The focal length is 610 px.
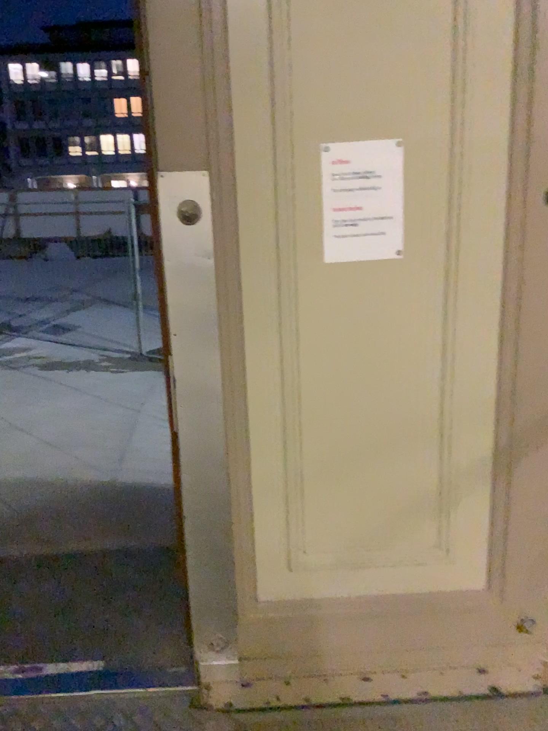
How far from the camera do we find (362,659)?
1.87 metres

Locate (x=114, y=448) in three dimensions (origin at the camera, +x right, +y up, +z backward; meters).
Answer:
(-1.09, -0.62, -4.17)

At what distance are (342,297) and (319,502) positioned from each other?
1.98 feet

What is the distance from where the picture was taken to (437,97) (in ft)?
4.95

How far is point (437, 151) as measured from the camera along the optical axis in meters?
1.54

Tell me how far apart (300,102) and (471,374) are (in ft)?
2.78

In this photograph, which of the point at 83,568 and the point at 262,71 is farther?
the point at 83,568

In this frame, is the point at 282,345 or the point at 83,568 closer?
the point at 282,345

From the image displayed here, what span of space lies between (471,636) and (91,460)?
2781 mm

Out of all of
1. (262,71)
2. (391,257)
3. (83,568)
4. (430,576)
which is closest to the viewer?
(262,71)

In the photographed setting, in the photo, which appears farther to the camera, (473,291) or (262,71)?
(473,291)

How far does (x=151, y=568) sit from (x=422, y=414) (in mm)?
1494

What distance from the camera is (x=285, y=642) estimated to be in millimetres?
1854

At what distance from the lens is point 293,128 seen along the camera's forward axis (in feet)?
4.97

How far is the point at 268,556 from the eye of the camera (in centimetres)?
179

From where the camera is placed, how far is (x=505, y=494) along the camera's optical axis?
5.76ft

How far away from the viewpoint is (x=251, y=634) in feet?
6.05

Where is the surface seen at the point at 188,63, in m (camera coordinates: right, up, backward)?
(-0.20, 0.71, -1.47)

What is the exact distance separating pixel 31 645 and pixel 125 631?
0.33 m

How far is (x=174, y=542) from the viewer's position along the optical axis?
2.76 metres

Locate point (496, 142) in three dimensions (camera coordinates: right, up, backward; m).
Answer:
(0.56, 0.54, -1.53)

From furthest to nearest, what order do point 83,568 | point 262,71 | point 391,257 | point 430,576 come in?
1. point 83,568
2. point 430,576
3. point 391,257
4. point 262,71

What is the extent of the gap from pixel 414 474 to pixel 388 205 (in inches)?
29.9
